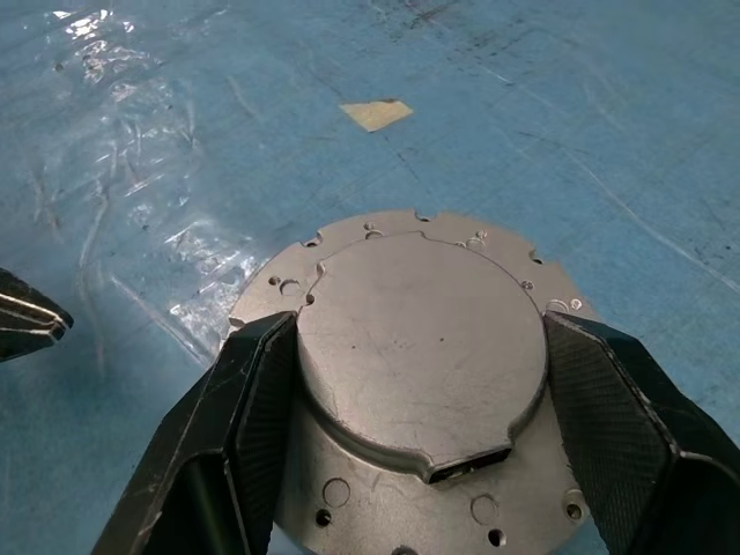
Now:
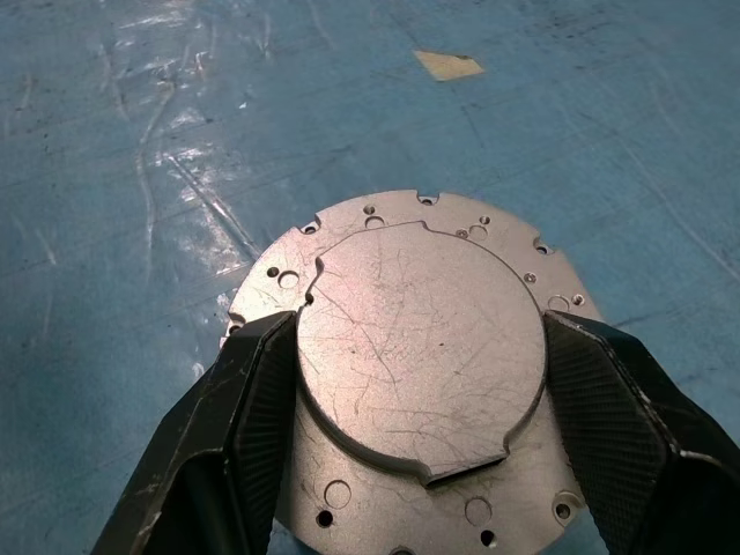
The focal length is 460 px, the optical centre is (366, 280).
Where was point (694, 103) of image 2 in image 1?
[631, 95]
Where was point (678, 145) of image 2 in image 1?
[625, 143]
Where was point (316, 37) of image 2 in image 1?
[240, 114]
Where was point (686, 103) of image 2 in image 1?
[623, 97]
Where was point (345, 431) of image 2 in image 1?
moved
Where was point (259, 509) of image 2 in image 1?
on the gripper
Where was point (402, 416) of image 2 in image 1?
moved
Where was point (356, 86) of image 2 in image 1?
[288, 156]
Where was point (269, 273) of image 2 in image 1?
moved
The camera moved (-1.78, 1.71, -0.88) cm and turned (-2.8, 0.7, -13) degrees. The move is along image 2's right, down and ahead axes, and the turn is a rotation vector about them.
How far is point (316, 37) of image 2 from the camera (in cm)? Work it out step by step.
Match in image 1: (240, 114)
Lens distortion: small
Corrected for the turn = (240, 114) rotated by (2.8, -0.7, 13) degrees = (275, 62)
Shift in x = 275 - 316 = -41 px
Pixels from centre = 275 - 366 = -91 px
Depth = (focal length × move right - pixels from centre × move ahead) / shift = (460 × (-1.78) - (-91) × (-0.88)) / (-41) = (-818.8 - 80.08) / (-41) = -898.88 / (-41) = 21.9 cm
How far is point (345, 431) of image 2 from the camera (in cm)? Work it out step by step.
Match in image 1: it moved, so can't triangulate
Depth ≈ 8.3 cm
